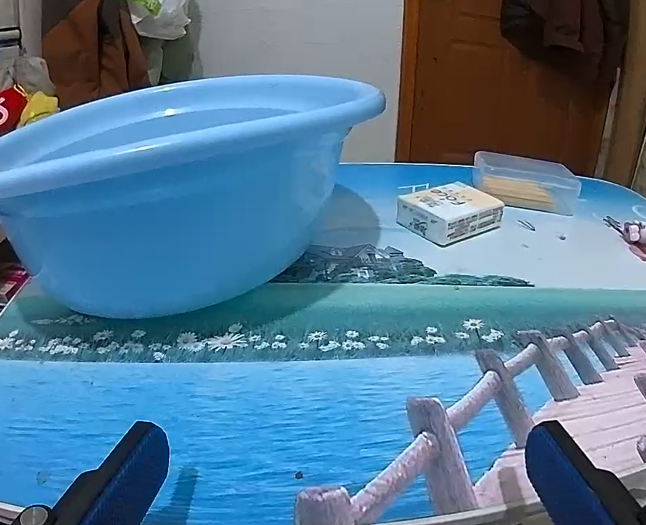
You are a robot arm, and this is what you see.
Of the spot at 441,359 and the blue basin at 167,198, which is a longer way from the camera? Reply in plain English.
From the camera's viewpoint, the farther of the spot at 441,359 and the blue basin at 167,198 is the spot at 441,359.
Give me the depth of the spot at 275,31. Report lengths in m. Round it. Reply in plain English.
From the lens, the spot at 275,31 is about 1.39m away.
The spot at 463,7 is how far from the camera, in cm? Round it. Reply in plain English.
Measured from the camera, the spot at 463,7 is 129cm away.
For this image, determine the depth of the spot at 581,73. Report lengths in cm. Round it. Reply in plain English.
Seen from the camera, the spot at 581,73 lies at a depth of 123cm.
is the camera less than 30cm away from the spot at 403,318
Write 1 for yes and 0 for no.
1
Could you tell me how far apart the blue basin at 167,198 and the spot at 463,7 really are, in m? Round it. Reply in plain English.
The 3D distance between the blue basin at 167,198 and the spot at 463,7 comes to 1.57m.
